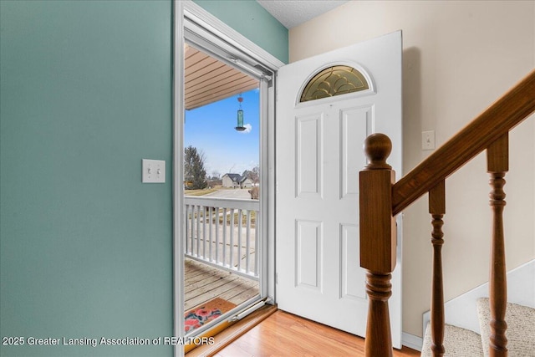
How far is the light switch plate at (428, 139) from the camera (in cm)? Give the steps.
Edges: (428, 130), (428, 150)
True size ≈ 12.4 cm
Apparent size = 150 − 130 = 20 px
Focal length ≈ 260 px
Depth = focal length × true size / apparent size = 260 × 12.4 / 20 = 161.2 cm
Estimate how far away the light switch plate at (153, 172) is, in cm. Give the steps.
Edges: (153, 159), (153, 183)
True size ≈ 12.0 cm
Apparent size = 183 − 159 = 24 px
Depth = focal length × true size / apparent size = 260 × 12.0 / 24 = 130.0 cm
